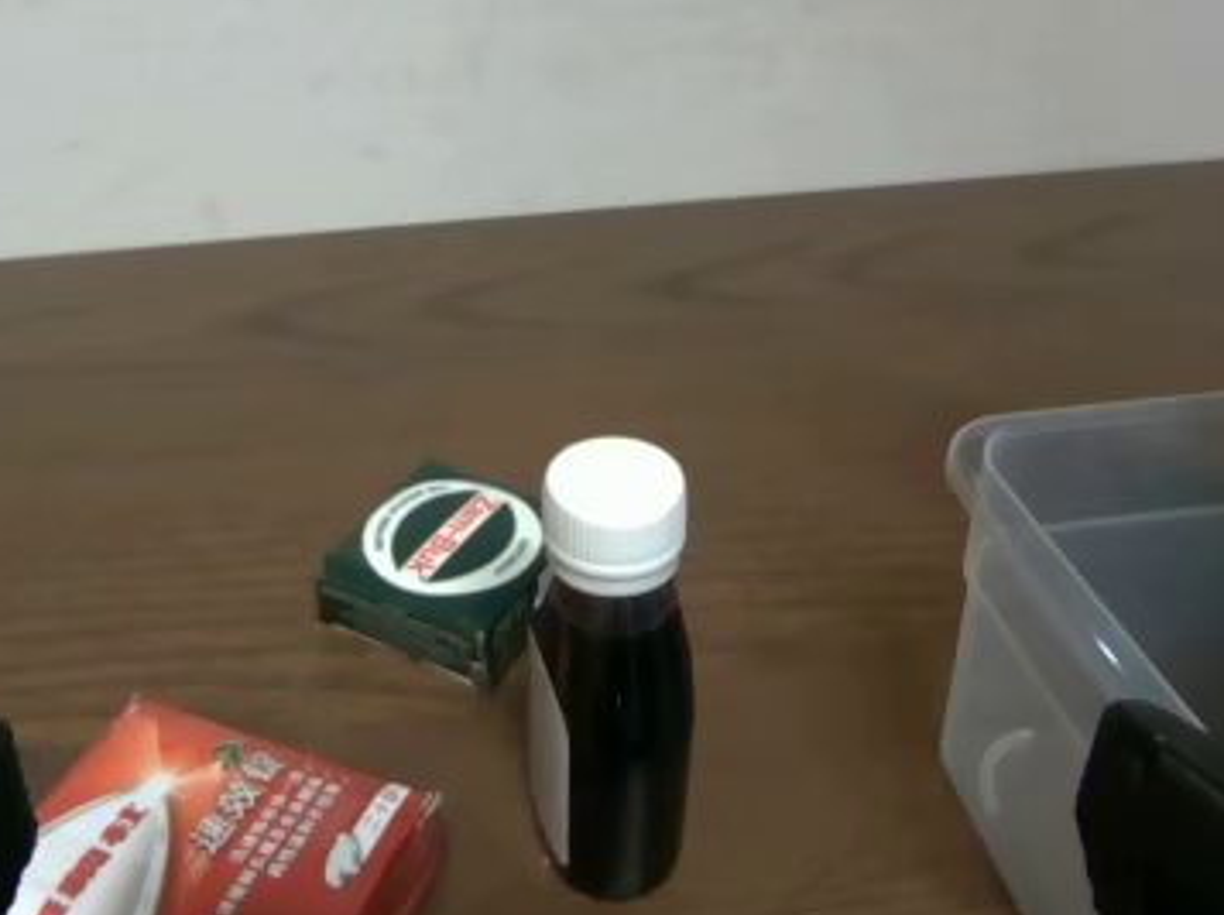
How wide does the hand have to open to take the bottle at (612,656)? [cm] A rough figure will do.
4 cm wide.

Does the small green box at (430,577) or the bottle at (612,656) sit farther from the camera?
The small green box, it's more distant.

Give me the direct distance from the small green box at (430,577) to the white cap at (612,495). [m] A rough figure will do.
About 0.12 m apart.

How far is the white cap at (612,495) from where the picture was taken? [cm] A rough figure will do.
It's roughly 23 cm from the lens.

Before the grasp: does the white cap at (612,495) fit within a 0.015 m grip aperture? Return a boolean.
false

